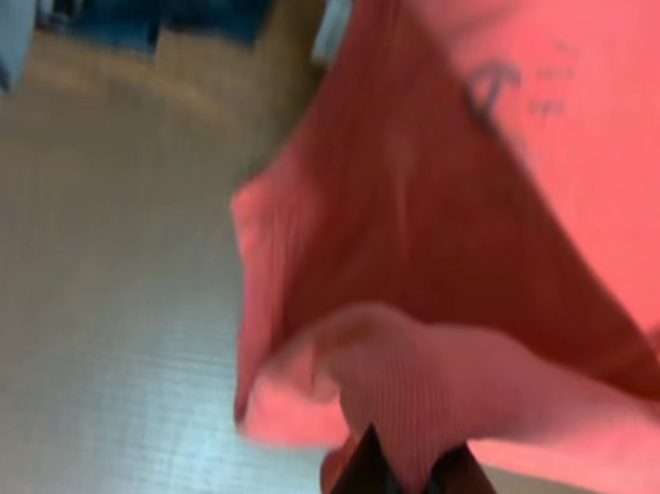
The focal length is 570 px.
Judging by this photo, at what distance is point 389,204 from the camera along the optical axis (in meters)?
0.286

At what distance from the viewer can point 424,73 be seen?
0.281 m

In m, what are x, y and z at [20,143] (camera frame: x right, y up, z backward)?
(-0.134, 0.046, -0.269)

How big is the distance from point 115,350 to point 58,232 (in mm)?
59

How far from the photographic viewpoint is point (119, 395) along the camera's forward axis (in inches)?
10.89

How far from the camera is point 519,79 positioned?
28.3cm

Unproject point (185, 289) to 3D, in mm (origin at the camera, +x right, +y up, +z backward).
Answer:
(-66, -20, -276)

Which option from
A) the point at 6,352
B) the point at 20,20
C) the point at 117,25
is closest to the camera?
the point at 20,20

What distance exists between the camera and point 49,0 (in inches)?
7.26

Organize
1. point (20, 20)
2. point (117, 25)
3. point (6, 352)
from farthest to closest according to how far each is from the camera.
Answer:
1. point (6, 352)
2. point (117, 25)
3. point (20, 20)

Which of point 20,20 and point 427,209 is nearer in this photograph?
point 20,20

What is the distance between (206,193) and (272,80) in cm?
6.2

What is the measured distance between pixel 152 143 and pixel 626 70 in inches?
9.63

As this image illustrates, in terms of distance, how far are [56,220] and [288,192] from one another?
0.102 m

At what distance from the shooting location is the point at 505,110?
0.285 meters

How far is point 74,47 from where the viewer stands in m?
0.268

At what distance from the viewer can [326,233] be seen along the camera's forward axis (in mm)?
280

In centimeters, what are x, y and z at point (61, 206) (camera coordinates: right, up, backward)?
(-11.8, 1.8, -27.1)

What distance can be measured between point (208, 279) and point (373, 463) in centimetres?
21.3

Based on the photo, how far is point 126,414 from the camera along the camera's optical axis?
0.910 ft

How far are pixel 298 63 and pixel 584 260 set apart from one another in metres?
0.181

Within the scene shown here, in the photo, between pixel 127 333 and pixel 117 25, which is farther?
pixel 127 333

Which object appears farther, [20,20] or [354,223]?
[354,223]
